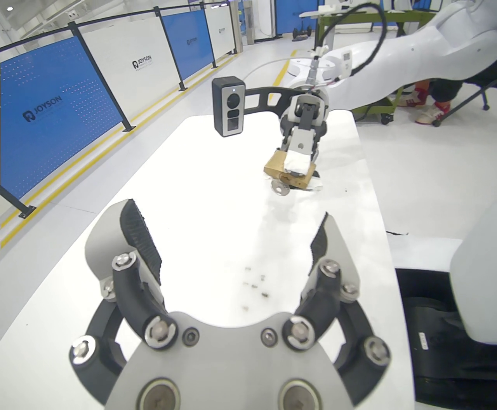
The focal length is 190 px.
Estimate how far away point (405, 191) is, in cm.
107.7
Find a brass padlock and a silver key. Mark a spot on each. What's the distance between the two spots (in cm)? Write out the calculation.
Brass padlock: pixel (276, 164), depth ~ 18.3 cm
Silver key: pixel (280, 187), depth ~ 18.1 cm
Difference across the image ~ 2.4 cm
Depth difference = 18.3 - 18.1 = 0.2 cm
Distance = sqrt(difference across the image**2 + depth difference**2) = sqrt(2.4**2 + 0.2**2) = 2.4 cm
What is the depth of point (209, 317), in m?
0.250
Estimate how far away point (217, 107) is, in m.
0.233
